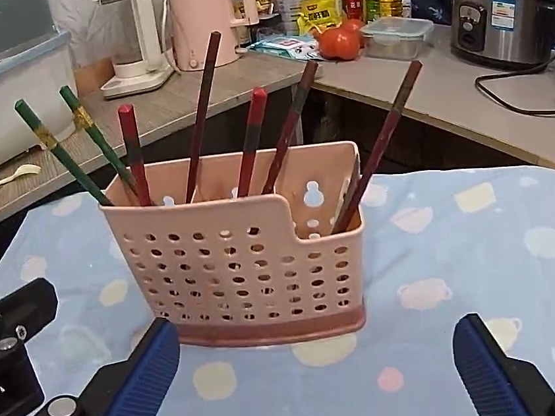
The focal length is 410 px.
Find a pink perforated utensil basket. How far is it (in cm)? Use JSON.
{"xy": [253, 269], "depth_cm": 28.7}
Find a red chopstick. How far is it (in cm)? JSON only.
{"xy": [312, 66], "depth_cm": 27.7}
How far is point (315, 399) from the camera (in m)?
0.289
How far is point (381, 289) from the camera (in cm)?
36.6
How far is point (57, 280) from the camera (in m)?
0.402
